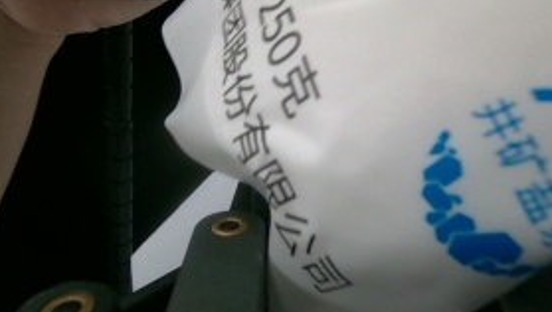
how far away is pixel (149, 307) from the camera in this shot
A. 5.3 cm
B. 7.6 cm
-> B.
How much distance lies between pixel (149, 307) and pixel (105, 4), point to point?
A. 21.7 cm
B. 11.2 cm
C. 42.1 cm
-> B.
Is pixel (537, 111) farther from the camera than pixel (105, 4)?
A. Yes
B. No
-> B.
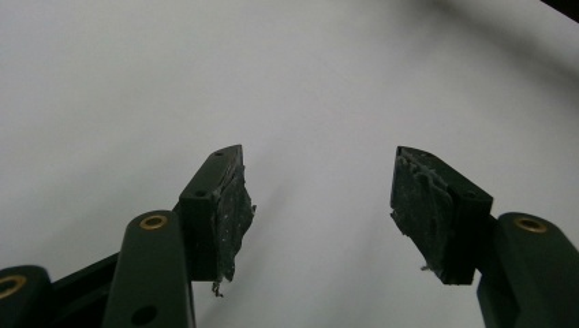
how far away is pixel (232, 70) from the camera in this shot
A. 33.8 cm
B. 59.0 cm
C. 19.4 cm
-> C.
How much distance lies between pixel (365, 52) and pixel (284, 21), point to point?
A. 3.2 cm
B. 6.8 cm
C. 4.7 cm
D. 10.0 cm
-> B.
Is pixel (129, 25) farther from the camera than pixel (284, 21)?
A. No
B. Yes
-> A.
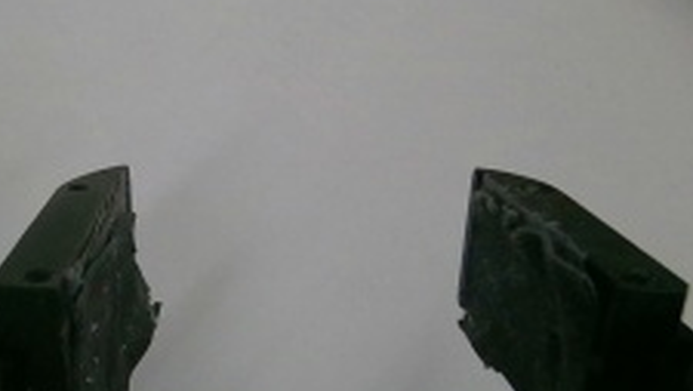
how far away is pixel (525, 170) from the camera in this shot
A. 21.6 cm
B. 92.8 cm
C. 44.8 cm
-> A.
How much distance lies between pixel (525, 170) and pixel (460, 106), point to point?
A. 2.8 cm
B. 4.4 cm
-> A.
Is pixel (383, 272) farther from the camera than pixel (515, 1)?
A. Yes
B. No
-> B.
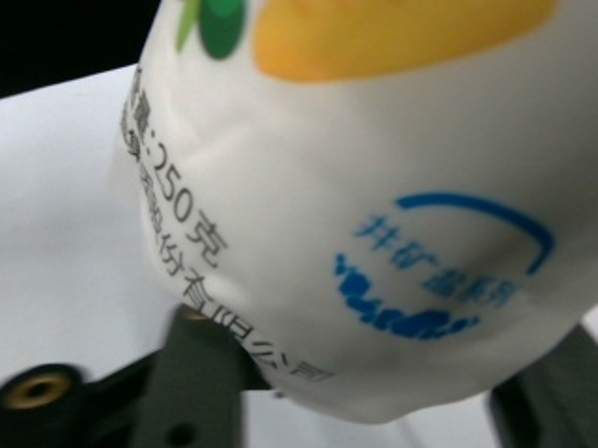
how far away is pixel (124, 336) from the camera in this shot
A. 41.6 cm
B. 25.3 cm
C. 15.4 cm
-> C.
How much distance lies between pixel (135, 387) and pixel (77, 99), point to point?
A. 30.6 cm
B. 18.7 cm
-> A.
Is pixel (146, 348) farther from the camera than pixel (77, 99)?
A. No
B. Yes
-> A.
